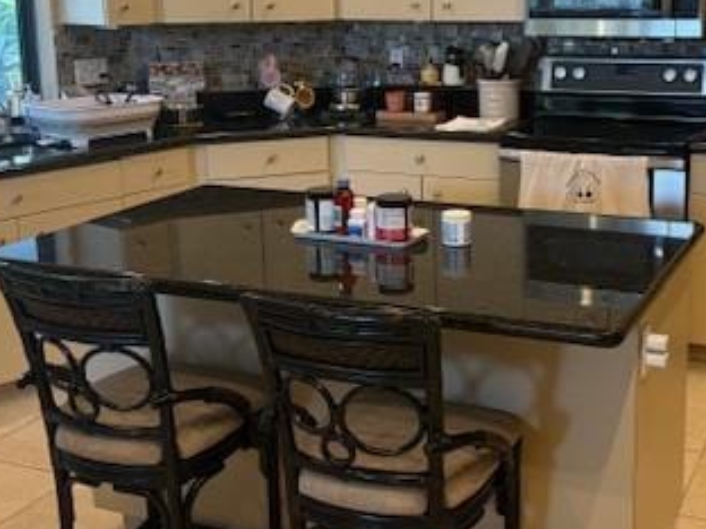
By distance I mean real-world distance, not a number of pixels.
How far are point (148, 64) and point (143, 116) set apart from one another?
606 millimetres

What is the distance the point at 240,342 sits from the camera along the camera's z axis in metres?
2.85

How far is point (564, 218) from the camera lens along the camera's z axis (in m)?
2.93

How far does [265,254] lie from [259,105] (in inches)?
109

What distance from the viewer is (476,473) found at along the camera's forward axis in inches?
89.3

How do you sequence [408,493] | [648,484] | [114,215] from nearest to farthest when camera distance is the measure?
[408,493] < [648,484] < [114,215]

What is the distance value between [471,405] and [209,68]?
10.5 ft

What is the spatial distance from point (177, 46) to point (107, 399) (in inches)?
115

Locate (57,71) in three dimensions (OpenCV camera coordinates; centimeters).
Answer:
(-135, -89, 496)

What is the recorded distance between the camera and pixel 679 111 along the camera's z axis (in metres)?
4.53

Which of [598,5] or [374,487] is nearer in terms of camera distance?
[374,487]

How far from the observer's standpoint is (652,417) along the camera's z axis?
2523 millimetres

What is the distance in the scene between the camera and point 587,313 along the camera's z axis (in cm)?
214

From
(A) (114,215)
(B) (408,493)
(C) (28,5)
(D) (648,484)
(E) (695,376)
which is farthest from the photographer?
(C) (28,5)

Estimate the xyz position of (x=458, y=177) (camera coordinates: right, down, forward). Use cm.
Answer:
(46, -38, 462)

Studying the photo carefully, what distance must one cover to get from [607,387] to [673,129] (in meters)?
2.30

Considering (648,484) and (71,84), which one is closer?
(648,484)

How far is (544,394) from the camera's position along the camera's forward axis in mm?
2462

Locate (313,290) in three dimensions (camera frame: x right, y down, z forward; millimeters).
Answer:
(-85, 56, 2358)

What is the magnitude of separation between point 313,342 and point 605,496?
0.84m

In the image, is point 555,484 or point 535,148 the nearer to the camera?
point 555,484

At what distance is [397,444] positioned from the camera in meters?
2.30

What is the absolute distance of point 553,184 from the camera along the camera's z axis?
4.24 m
